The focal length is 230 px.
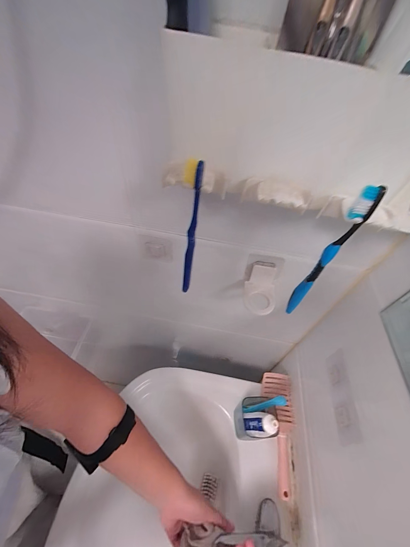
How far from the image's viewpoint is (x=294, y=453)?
0.523m

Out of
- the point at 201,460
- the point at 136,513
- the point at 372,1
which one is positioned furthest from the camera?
the point at 201,460

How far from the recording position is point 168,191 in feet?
0.990

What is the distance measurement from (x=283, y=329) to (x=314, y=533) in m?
0.378

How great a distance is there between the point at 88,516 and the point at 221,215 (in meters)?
0.634

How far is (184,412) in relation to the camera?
1.867 feet

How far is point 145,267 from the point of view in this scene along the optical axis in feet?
1.525

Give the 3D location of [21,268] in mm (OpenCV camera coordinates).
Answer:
(-428, -11, 542)

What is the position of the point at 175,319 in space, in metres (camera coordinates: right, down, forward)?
(-0.078, 0.122, 0.612)

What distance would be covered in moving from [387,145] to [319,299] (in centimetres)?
31.8

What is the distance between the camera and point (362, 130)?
179mm

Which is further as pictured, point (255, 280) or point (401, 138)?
point (255, 280)

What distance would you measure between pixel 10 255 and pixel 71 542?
0.573 m

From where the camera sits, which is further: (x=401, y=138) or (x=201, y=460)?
(x=201, y=460)

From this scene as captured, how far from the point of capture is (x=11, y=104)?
270 mm

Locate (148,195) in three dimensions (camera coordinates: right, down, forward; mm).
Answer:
(-79, -109, 324)

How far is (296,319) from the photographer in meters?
0.517

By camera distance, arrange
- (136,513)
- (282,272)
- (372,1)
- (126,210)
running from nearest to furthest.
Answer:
(372,1)
(126,210)
(282,272)
(136,513)

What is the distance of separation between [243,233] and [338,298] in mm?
233

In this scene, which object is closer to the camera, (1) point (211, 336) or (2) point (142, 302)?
(2) point (142, 302)

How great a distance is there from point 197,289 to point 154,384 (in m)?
0.279

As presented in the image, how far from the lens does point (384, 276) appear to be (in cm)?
36.6

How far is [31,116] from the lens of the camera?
0.900 feet
